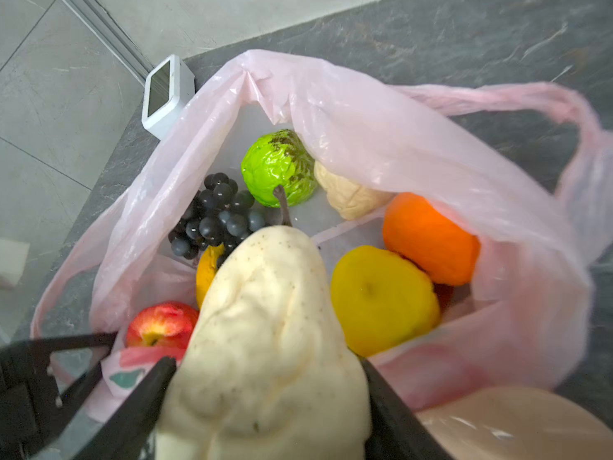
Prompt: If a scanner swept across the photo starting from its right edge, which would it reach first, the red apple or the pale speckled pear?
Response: the pale speckled pear

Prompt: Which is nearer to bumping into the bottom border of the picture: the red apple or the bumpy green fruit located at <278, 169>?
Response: the red apple

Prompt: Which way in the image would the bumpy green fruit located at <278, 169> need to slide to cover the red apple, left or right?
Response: left

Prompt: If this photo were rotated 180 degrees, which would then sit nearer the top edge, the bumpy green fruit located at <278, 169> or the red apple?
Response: the red apple

